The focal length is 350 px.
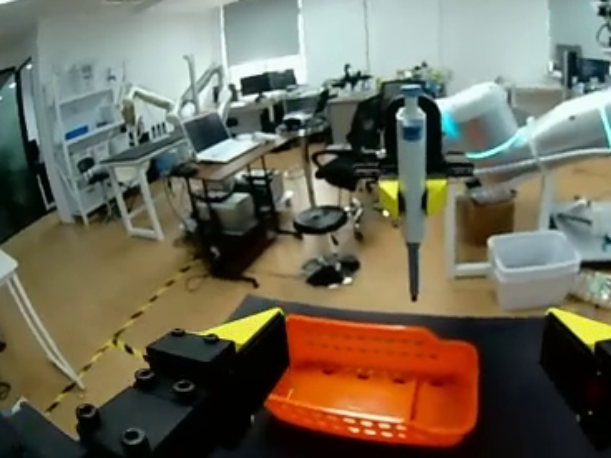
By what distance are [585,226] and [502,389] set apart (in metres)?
1.978

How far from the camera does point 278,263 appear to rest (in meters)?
2.348

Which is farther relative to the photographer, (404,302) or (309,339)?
(404,302)

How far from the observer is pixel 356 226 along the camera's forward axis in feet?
8.180

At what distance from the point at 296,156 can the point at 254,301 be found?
12.569 feet

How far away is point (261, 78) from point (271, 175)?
3.357 metres

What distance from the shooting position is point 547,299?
1379 millimetres

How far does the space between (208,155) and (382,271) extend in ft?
4.114

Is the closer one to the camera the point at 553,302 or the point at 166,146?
the point at 553,302

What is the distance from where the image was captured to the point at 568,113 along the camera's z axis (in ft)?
1.259

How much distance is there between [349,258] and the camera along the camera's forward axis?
219.1 cm

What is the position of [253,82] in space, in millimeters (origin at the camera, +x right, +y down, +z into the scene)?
(-996, -2405, 5588)

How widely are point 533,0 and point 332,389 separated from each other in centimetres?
520.4

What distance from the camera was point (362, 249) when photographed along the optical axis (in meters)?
2.299

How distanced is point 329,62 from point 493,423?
5.481 meters

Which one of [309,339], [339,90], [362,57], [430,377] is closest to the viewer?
[430,377]

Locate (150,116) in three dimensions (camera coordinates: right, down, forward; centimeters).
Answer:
(-240.1, -151.1, 470.3)

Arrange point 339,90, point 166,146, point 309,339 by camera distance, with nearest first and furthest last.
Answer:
point 309,339, point 166,146, point 339,90

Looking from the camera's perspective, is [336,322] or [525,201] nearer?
[336,322]

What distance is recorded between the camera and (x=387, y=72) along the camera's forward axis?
4.591 metres

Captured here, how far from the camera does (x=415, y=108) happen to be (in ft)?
0.882

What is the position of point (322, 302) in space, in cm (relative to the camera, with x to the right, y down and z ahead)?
(8.2, 40.0, 189.7)

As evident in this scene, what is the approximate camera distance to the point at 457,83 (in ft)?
14.086
